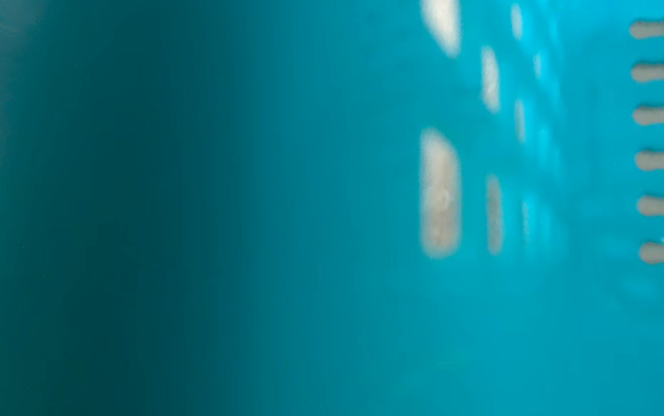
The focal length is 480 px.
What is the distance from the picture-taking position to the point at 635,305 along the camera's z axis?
0.313 feet

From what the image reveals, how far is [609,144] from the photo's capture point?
0.325 ft

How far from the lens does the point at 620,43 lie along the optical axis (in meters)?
0.099

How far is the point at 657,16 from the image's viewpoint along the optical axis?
9.7 cm

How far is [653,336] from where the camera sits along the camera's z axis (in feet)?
0.309
